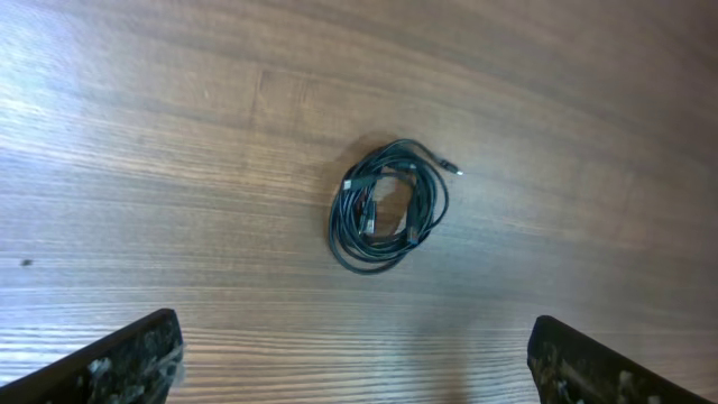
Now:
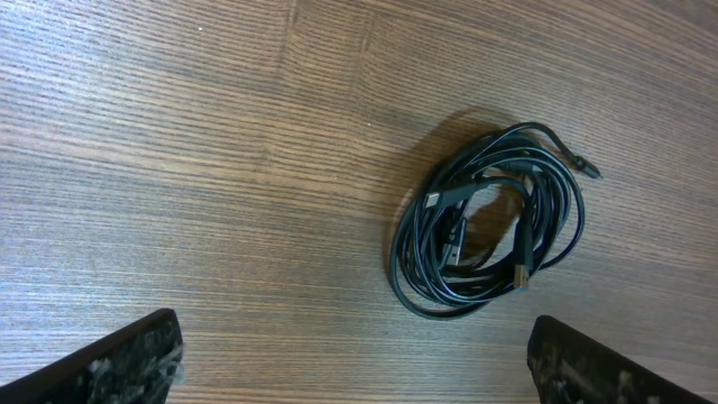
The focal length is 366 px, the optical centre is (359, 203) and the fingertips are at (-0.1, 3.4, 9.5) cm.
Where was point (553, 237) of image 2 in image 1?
[430, 210]
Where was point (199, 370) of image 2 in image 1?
[203, 316]
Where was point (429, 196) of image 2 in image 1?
[345, 183]
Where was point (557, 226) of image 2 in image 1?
[431, 202]
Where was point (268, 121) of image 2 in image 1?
[247, 145]
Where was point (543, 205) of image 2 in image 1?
[422, 190]
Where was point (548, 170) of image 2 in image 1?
[419, 166]
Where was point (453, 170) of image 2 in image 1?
[361, 169]
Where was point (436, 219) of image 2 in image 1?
[352, 199]
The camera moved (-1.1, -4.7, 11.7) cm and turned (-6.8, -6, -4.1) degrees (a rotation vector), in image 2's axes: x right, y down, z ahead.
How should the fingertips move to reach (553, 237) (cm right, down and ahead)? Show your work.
In image 1: (430, 210)
Lens distortion: small
Corrected for the turn = (430, 210) rotated by (6.8, 6, 4.1) degrees = (472, 173)
Disparity in x = 472 - 553 = -81 px
Pixels from centre = 472 - 359 = 113 px
Depth = (focal length * move right - pixels from centre * move ahead) / disparity = (366 * (-1.1) - 113 * 11.7) / (-81) = (-402.6 - 1322.1) / (-81) = -1724.7 / (-81) = 21.3 cm
Right of the camera ~ 11.5 cm
Down from the camera ~ 2.0 cm
From the fingertips = (right, down, depth) - fingertips = (11.5, 2.0, 21.3) - (-0.1, 3.4, 9.5) = (11.6, -1.4, 11.8) cm
Between the fingers? no
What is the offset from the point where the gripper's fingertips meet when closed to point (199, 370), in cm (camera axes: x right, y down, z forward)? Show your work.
In image 1: (203, 316)
Lens distortion: small
Corrected for the turn = (203, 316) rotated by (6.8, 6, 4.1) degrees = (244, 257)
Disparity in y = 257 - 370 = -113 px
Pixels from centre = 257 - 203 = 54 px
Depth = (focal length * move down - pixels from centre * move ahead) / disparity = (366 * (-4.7) - 54 * 11.7) / (-113) = (-1720.2 - 631.8) / (-113) = -2352 / (-113) = 20.8 cm
Right of the camera ~ -9.2 cm
Down from the camera ~ 9.6 cm
From the fingertips = (right, down, depth) - fingertips = (-9.2, 9.6, 20.8) - (-0.1, 3.4, 9.5) = (-9.1, 6.2, 11.3) cm
Between the fingers? no
